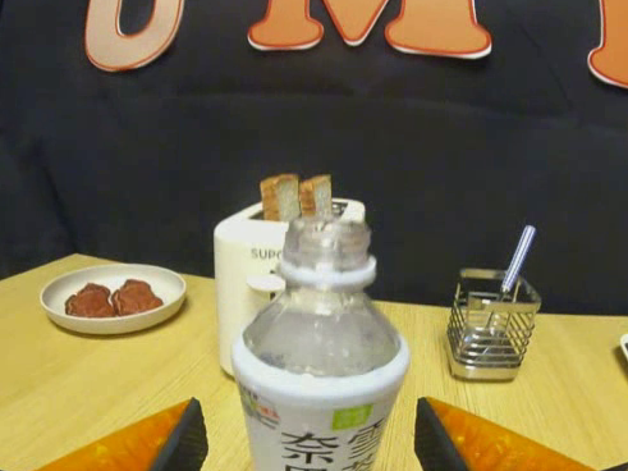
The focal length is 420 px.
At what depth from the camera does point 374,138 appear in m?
0.519

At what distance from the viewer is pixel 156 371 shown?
348 millimetres

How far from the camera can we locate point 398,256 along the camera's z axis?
1.809 ft

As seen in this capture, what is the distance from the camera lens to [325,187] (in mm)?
398

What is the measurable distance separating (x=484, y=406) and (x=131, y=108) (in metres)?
0.696

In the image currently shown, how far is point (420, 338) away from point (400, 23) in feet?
1.418

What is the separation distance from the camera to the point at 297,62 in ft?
1.707

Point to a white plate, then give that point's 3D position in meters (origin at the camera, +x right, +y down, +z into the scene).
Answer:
(114,297), at (-0.255, 0.091, 0.490)

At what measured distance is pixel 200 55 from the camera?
0.568m

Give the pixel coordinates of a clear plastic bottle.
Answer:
(319, 399)

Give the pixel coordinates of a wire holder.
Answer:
[493,325]

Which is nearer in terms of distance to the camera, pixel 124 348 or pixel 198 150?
pixel 124 348

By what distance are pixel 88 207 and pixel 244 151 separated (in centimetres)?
37.1

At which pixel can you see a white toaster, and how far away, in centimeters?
(251,274), 31.2 centimeters

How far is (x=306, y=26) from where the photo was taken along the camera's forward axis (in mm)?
499

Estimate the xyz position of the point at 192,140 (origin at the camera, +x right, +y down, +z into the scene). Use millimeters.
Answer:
(-186, -168, 609)

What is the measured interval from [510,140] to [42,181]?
86.8 centimetres

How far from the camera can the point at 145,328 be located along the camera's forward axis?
0.435 metres

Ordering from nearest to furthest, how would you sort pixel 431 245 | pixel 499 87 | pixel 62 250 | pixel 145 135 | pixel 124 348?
pixel 124 348 → pixel 499 87 → pixel 431 245 → pixel 145 135 → pixel 62 250

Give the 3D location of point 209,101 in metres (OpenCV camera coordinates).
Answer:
(-0.156, -0.228, 0.582)

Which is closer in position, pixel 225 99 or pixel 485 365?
pixel 485 365
